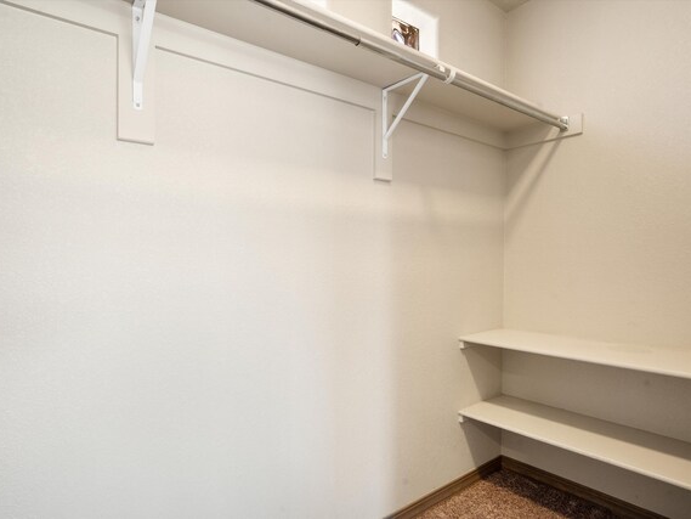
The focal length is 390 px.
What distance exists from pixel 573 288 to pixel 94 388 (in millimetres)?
2270

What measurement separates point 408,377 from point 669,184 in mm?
1511

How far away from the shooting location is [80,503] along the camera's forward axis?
1078 millimetres

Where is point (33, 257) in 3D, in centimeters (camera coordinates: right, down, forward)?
(-85, -1, 102)

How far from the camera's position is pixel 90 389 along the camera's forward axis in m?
1.09

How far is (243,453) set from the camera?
138 cm

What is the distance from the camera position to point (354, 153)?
1.70 metres

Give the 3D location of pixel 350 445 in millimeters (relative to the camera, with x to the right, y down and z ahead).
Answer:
(19, 810, 1681)

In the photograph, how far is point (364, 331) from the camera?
1.74 metres

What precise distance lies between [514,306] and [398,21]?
1.74 metres

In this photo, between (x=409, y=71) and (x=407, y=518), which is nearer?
(x=409, y=71)

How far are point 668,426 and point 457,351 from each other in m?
0.97

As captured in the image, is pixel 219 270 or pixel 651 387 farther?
pixel 651 387

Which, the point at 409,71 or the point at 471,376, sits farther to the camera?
the point at 471,376

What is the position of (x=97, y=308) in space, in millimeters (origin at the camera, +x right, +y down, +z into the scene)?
(-727, 142, 1107)

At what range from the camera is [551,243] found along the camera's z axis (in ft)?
7.38

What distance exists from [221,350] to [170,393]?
0.20 metres

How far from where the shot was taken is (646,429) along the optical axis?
1.90 metres

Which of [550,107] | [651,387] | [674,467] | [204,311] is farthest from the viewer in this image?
[550,107]

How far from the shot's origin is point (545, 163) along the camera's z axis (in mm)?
2269

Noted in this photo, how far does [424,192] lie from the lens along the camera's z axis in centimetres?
200

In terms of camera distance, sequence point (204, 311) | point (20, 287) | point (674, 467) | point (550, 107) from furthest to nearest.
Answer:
point (550, 107), point (674, 467), point (204, 311), point (20, 287)

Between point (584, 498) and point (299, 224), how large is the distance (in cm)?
208
